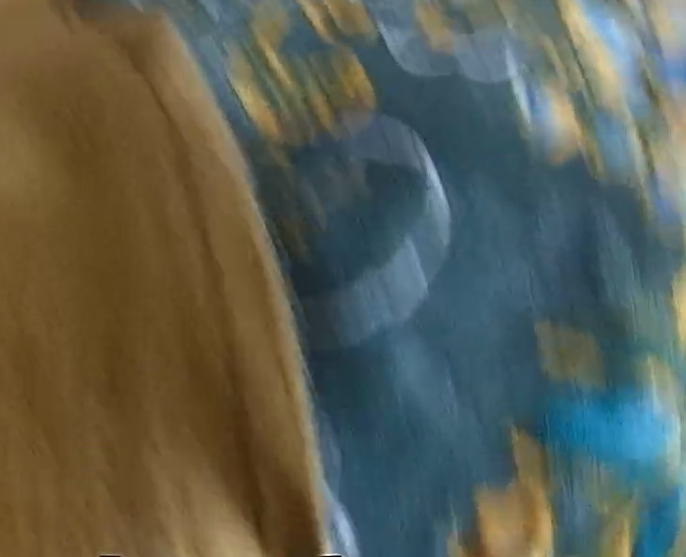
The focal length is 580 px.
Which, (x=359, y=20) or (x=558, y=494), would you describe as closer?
(x=558, y=494)

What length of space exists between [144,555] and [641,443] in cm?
13.3

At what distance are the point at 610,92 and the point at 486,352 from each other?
0.107 meters

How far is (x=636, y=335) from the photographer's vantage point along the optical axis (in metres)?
0.147

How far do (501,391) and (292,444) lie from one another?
0.057 m

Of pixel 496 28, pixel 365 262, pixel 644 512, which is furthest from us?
pixel 496 28

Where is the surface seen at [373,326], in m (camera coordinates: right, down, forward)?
(0.008, 0.013, 0.157)

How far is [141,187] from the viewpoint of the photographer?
16.7cm

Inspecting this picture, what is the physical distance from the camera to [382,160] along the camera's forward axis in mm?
178

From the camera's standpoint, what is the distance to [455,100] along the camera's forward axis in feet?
0.601

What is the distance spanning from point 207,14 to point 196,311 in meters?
0.142

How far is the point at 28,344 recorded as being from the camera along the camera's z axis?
0.470ft

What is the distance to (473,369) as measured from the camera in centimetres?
14.9

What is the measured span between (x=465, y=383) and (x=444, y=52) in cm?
11.6

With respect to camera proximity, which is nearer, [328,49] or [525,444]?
[525,444]

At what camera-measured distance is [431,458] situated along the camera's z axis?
0.465 ft

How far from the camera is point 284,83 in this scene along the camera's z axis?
0.645 ft

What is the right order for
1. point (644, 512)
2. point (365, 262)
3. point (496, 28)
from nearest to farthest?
point (644, 512) < point (365, 262) < point (496, 28)

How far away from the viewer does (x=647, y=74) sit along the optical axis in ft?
0.594

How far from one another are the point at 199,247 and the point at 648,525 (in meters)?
0.144

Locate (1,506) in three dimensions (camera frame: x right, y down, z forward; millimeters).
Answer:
(-88, 57, 121)

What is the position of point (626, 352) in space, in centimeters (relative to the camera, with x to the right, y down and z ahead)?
(7.9, 1.5, 14.6)
